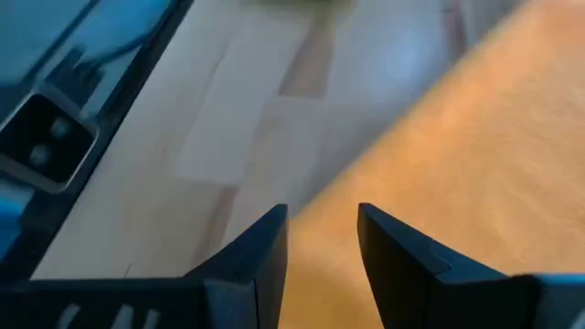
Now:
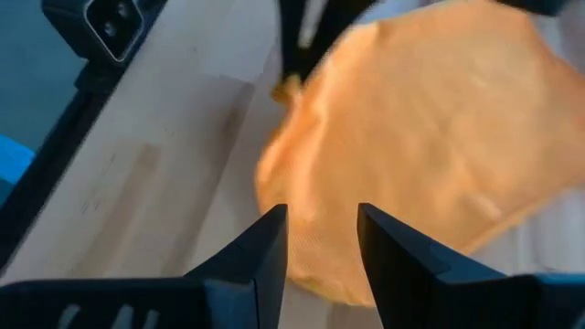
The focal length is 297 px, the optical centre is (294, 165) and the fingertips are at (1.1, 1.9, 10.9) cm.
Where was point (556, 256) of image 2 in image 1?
out of view
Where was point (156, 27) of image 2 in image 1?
[117, 137]
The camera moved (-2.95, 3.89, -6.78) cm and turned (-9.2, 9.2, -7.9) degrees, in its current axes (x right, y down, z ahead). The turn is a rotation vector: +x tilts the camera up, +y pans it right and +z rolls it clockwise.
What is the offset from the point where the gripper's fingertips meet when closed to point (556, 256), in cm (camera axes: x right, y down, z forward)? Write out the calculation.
Match in image 1: out of view, so can't triangulate
Depth ≈ 21.6 cm
Right of the camera ≈ 19.3 cm
Down from the camera ≈ 6.7 cm
Offset = (right, down, depth) - fingertips = (19.3, 6.7, 21.6) - (1.1, 1.9, 10.9) = (18.2, 4.8, 10.7) cm
Would closing now pinch that exact spot? no
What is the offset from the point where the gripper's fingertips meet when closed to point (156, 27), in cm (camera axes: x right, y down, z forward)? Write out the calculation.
Match in image 1: (117, 137)
Lens distortion: small
Without the rotation = (117, 137) rotated by (9.2, -9.2, 7.9) degrees = (46, 49)
Disparity in x = 46 - 156 = -110 px
Pixels from centre = 46 - 294 = -248 px
Depth = (focal length · move right - pixels from centre · move ahead) / disparity = (297 · (-2.95) - (-248) · (-6.78)) / (-110) = (-876.15 - 1681.44) / (-110) = -2557.59 / (-110) = 23.3 cm
Right of the camera = (x - centre x) · depth / focal length = (156 - 294) · 23.3 / 297 = -10.8 cm
Down from the camera = (y - centre y) · depth / focal length = (27 - 165) · 23.3 / 297 = -10.8 cm
Offset = (right, down, depth) - fingertips = (-10.8, -10.8, 23.3) - (1.1, 1.9, 10.9) = (-11.9, -12.7, 12.4) cm
Would closing now pinch that exact spot? no
